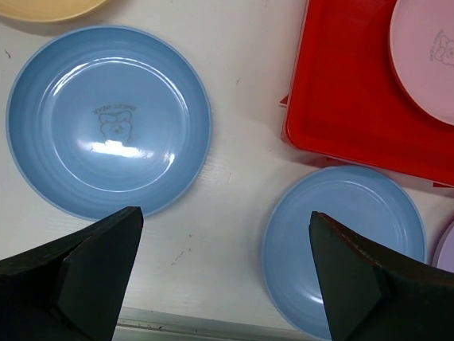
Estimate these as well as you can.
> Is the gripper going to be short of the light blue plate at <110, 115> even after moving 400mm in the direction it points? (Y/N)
N
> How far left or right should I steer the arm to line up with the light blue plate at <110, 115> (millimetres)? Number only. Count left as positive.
+130
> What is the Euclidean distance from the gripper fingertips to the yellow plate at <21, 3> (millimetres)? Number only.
335
